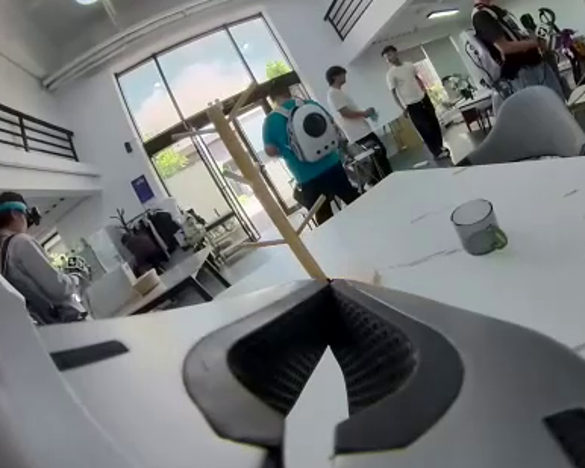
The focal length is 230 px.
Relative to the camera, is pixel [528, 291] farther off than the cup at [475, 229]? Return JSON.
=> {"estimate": false}
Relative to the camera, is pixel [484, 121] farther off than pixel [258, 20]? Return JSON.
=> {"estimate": false}
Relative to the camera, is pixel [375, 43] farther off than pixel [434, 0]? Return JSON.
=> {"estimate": true}
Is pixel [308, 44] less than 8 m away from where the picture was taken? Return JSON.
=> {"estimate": true}
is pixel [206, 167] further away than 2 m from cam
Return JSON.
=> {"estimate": true}
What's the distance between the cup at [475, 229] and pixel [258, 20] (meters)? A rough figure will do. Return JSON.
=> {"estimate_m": 5.5}
